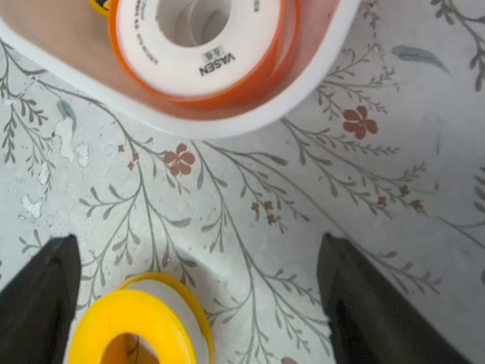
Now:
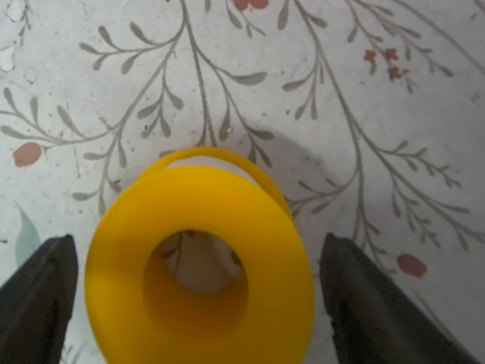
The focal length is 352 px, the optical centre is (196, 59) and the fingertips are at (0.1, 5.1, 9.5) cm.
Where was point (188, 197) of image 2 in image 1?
[124, 312]
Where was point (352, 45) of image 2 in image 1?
[244, 199]
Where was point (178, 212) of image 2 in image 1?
[121, 321]
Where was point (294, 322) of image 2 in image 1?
out of view
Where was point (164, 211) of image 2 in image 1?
[113, 320]
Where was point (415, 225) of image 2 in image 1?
[292, 334]
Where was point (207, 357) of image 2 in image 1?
out of view
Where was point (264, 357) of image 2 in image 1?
out of view
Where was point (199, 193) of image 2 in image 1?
[130, 309]
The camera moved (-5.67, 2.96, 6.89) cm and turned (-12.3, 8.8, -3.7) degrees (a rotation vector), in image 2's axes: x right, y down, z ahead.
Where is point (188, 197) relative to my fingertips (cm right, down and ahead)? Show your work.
In image 1: (124, 312)
Lens distortion: small
Corrected for the turn = (124, 312) rotated by (12.3, -8.8, 3.7) degrees = (64, 213)
Parallax in x = 64 - 188 = -124 px
Pixels from centre = 64 - 196 = -132 px
Depth = (focal length * move right - pixels from centre * move ahead) / parallax = (352 * (-5.67) - (-132) * 6.89) / (-124) = (-1995.84 - (-909.48)) / (-124) = -1086.36 / (-124) = 8.8 cm
Right of the camera ~ -0.2 cm
Down from the camera ~ 3.2 cm
From the fingertips = (right, down, depth) - fingertips = (-0.2, 3.2, 8.8) - (0.1, 5.1, 9.5) = (-0.3, -1.9, -0.7) cm
If I closed now, would that point be between the fingertips? no
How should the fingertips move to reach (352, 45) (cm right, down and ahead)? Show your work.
In image 1: (244, 199)
Lens distortion: small
Corrected for the turn = (244, 199) rotated by (12.3, -8.8, 3.7) degrees = (182, 117)
Parallax in x = 182 - 352 = -170 px
Pixels from centre = 182 - 196 = -14 px
Depth = (focal length * move right - pixels from centre * move ahead) / parallax = (352 * (-5.67) - (-14) * 6.89) / (-170) = (-1995.84 - (-96.46)) / (-170) = -1899.38 / (-170) = 11.2 cm
Right of the camera = (x - centre x) * depth / focal length = (352 - 196) * 11.2 / 352 = 5.0 cm
Down from the camera = (y - centre y) * depth / focal length = (45 - 59) * 11.2 / 352 = -0.4 cm
From the fingertips = (right, down, depth) - fingertips = (5.0, -0.4, 11.2) - (0.1, 5.1, 9.5) = (4.9, -5.5, 1.7) cm
If I closed now, would that point be between the fingertips? no
